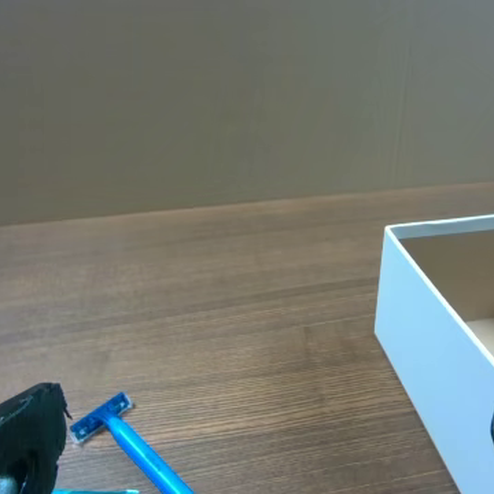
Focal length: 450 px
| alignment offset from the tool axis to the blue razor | 0.118 m left, 0.160 m down |
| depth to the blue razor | 0.299 m |
